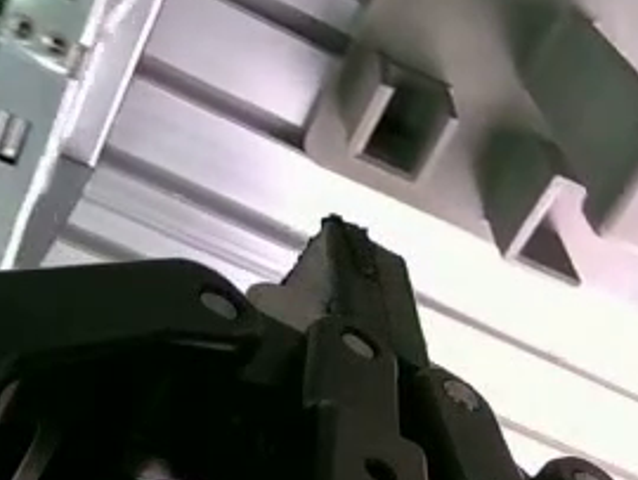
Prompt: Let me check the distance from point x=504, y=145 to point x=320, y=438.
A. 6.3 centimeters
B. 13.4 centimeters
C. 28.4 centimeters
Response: C

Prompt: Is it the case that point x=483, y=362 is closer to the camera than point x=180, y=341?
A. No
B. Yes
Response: A

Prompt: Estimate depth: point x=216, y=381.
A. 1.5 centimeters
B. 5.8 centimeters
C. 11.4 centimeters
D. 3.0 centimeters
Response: C

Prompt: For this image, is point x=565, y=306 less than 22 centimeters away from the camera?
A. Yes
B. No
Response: B

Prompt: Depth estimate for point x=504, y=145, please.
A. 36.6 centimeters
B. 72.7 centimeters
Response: A

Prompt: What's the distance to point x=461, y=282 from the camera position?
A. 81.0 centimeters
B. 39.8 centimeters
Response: B

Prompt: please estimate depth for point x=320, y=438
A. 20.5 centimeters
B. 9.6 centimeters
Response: B

